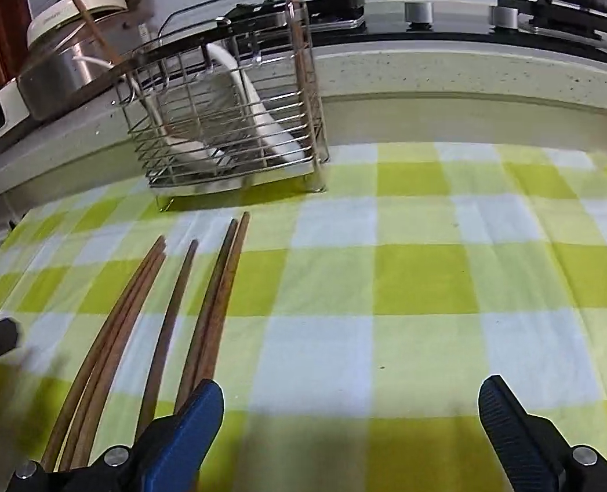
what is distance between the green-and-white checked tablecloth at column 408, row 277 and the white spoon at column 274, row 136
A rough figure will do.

Roughly 15cm.

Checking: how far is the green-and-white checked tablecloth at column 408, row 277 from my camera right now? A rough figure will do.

Roughly 20cm from the viewpoint.

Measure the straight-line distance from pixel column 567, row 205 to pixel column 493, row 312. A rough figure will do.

Close to 14cm.

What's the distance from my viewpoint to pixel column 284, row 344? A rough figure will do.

Depth: 18cm.

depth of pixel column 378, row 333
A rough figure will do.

Roughly 17cm from the viewpoint.

